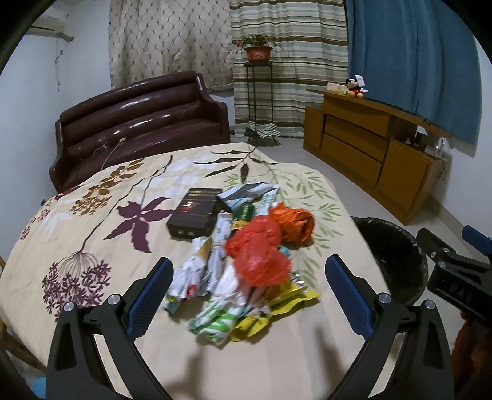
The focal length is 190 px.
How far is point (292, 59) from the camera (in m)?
1.60
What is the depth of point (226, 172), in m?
0.37
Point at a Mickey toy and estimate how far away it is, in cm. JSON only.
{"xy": [356, 85], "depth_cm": 113.6}
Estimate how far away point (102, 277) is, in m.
0.17
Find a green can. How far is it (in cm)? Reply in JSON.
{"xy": [245, 213], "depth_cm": 23.8}
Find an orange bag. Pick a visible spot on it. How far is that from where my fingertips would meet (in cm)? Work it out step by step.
Where the fingertips would meet: pixel (248, 256), depth ≈ 13.1 cm
Orange bag: pixel (296, 222), depth ≈ 20.5 cm
Forward = object depth − fingertip depth = 20.5 − 13.1 = 7.4 cm
Right of the fingertips ≈ 5.3 cm
Down from the fingertips ≈ -1.7 cm
Straight-line distance = √(forward² + right² + down²) = √(7.4² + 5.3² + (-1.7)²) = 9.3 cm
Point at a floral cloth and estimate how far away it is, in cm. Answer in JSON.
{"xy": [96, 238], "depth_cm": 22.7}
